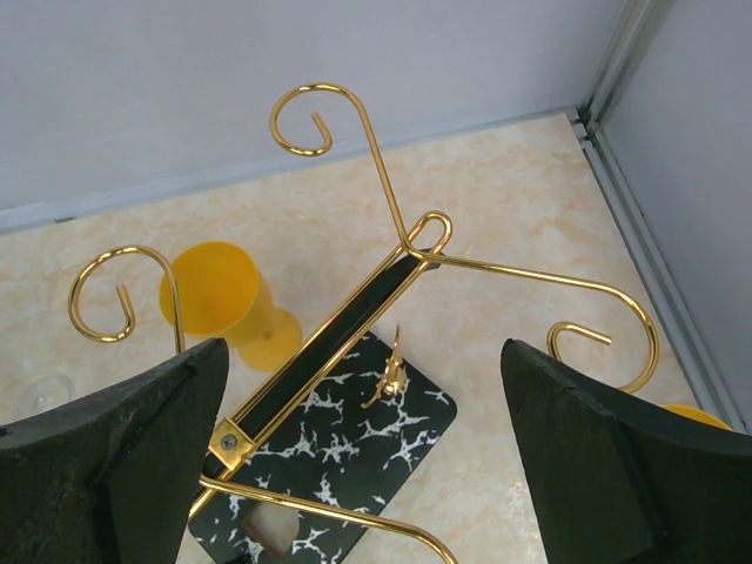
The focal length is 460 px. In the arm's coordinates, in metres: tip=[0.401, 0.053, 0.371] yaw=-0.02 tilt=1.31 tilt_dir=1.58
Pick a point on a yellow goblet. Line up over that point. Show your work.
Yellow goblet: pixel (226, 294)
Spot straight below the gripper: (401, 450)
Gap right in the image ≈ -0.154 m
Gap up in the image ≈ 0.127 m
Image right, in the arm's axes = (cos(yaw), sin(yaw)) = (cos(-0.02), sin(-0.02)) = (1.000, -0.020)
Image up, in the arm's axes = (-sin(yaw), cos(yaw)) = (0.020, 1.000)
Move = gap right × image right + gap up × image up = -0.154 × (1.000, -0.020) + 0.127 × (0.020, 1.000) = (-0.151, 0.130) m
Goal = tip + move = (0.401, 0.053) + (-0.151, 0.130) = (0.250, 0.183) m
Distance to move = √((-0.151)² + 0.130²) = 0.199 m
Lined up before moving (within 0.02 m)? 0.199 ≥ 0.02, so no
